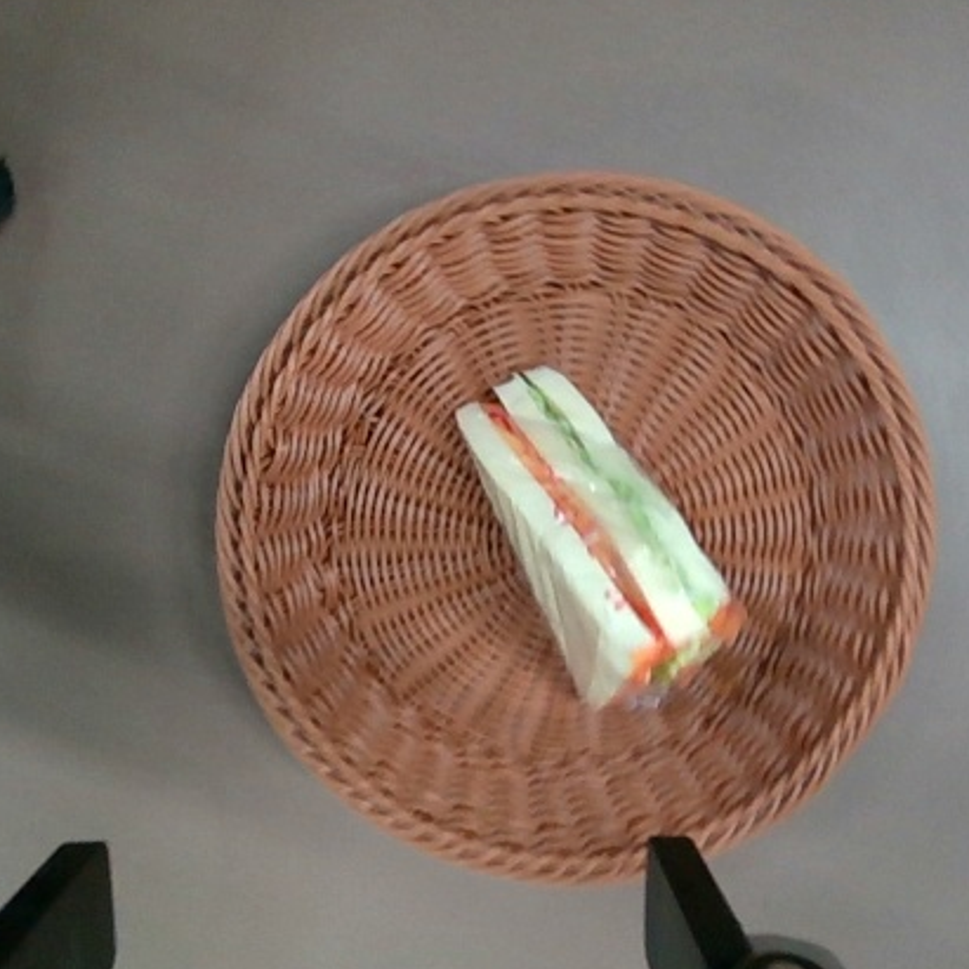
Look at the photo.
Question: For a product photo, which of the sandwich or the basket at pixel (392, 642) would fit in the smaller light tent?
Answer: the sandwich

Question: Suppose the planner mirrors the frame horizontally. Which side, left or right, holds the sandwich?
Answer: left

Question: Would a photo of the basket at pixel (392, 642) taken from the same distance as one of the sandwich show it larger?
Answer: yes

